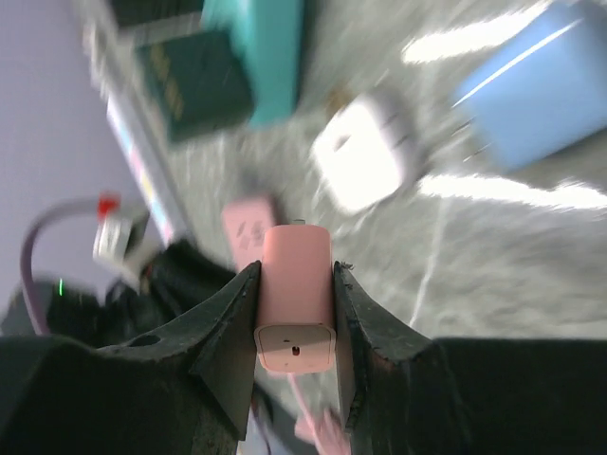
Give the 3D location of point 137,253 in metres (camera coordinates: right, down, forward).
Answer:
(-0.155, 0.025, 0.332)

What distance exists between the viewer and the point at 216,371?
0.084 m

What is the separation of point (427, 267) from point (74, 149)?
0.755 m

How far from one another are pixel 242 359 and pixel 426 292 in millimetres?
159

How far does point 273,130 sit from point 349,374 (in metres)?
0.246

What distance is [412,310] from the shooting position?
258mm

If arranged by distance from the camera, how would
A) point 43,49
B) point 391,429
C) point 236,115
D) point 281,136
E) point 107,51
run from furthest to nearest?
point 43,49
point 107,51
point 281,136
point 236,115
point 391,429

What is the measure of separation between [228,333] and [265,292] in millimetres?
34

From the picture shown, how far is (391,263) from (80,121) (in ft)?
2.392

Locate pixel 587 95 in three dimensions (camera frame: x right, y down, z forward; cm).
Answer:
(8.4, -4.0, 11.2)

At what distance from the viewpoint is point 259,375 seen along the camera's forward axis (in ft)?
2.116

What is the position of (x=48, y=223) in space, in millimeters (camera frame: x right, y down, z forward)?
(-517, -4, 728)

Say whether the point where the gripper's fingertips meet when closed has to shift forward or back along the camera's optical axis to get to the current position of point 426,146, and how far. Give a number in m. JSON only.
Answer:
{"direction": "forward", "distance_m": 0.048}

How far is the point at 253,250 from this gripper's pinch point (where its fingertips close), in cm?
20.7

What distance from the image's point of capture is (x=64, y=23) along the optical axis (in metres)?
0.683

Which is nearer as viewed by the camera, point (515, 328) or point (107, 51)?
point (515, 328)

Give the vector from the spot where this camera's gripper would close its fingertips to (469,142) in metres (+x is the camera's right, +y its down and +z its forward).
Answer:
(0.081, -0.058, 0.028)

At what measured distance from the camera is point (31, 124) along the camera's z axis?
68.2cm

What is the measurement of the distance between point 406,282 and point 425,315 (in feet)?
0.083

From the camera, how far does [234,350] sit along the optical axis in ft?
0.337

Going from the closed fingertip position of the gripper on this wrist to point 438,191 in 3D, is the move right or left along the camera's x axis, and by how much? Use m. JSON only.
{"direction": "right", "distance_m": 0.075}

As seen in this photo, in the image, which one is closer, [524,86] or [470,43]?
[524,86]

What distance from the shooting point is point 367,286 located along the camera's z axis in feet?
0.948

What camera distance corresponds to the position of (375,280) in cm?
27.8

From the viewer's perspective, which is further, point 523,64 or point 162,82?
point 162,82

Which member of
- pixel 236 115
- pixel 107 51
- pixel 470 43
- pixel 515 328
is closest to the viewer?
pixel 470 43

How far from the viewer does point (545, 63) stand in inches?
4.63
